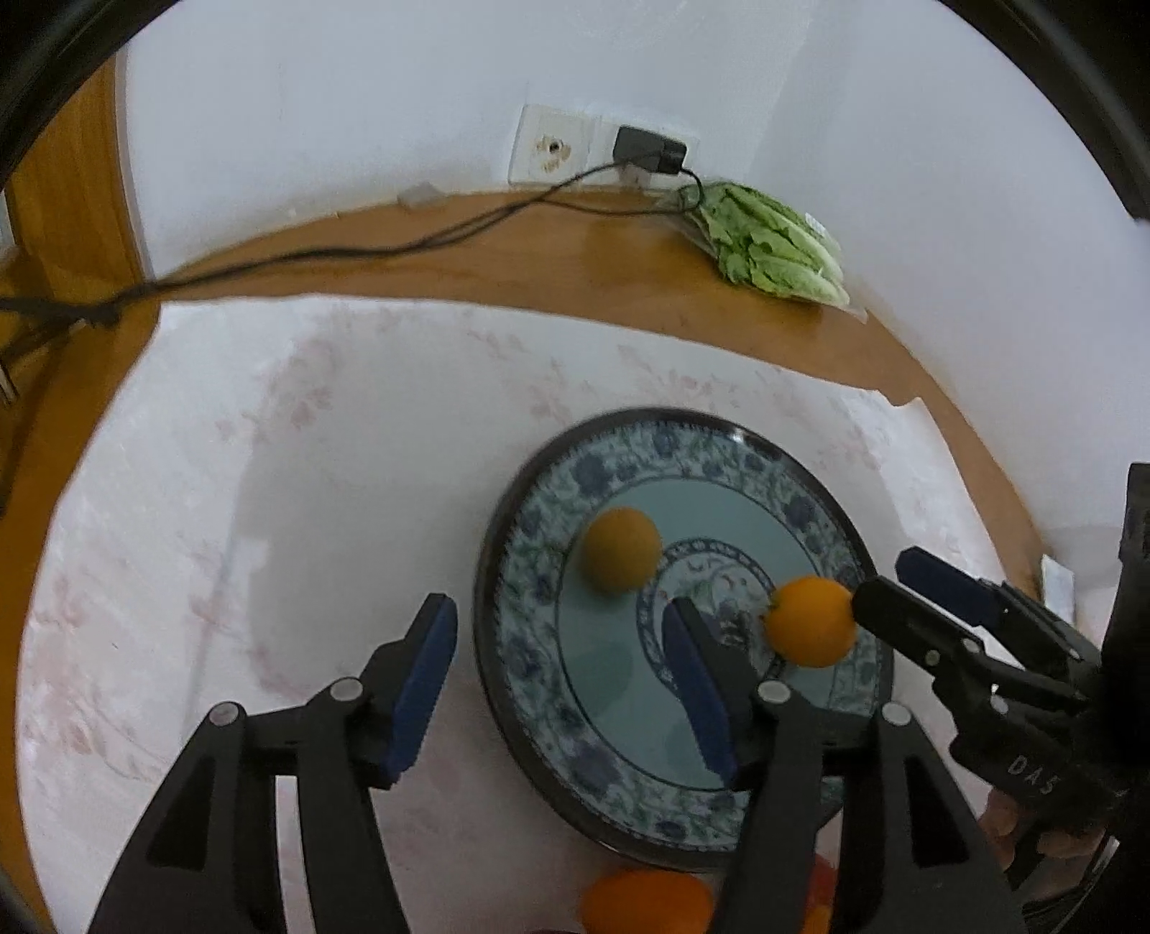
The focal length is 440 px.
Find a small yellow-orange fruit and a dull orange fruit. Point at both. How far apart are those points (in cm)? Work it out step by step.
Small yellow-orange fruit: pixel (620, 543), depth ≈ 12.9 cm
Dull orange fruit: pixel (808, 621), depth ≈ 12.7 cm
Difference in the image plane ≈ 7.2 cm
Depth difference = 12.9 - 12.7 = 0.2 cm
Straight-line distance = √(difference in the image plane² + depth difference²) = √(7.2² + 0.2²) = 7.2 cm
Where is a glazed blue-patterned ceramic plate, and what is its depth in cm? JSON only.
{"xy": [576, 679], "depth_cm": 12.0}
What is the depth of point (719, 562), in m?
0.157
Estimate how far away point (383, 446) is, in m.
0.155
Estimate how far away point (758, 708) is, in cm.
6.9
